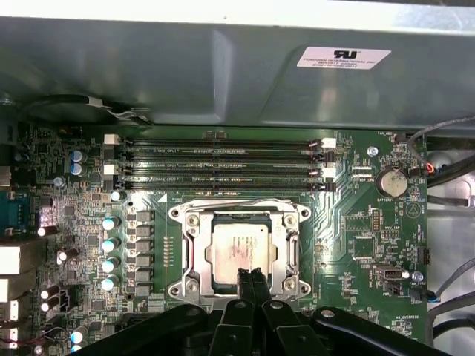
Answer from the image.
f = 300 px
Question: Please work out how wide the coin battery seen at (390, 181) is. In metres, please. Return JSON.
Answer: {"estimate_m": 0.023}

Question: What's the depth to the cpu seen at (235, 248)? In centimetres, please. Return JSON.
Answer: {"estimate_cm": 20.8}

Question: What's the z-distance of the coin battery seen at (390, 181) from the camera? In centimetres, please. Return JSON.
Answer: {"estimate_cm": 21.7}

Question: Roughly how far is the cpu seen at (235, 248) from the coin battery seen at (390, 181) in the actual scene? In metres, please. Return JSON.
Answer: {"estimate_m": 0.125}

